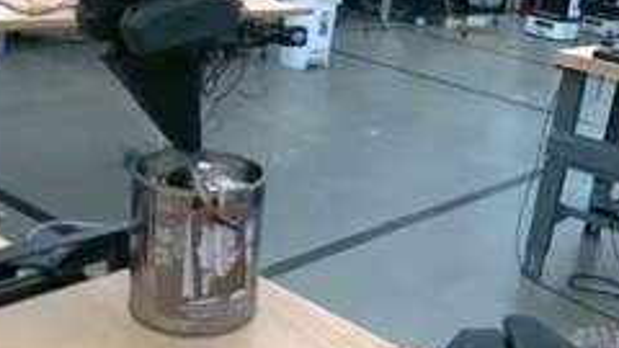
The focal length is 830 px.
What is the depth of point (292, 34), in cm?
353.4
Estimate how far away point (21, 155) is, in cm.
337.7
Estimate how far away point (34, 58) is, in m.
4.75
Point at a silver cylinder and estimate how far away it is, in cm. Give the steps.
Location: (197, 192)
Edges: (195, 334), (198, 156)
Apparent size = √((198 - 195)² + (334 - 156)²) = 178 px
Actual size ≈ 10.4 cm
Distance from the camera = focal length × actual size / apparent size = 830 × 10.4 / 178 = 48.5 cm
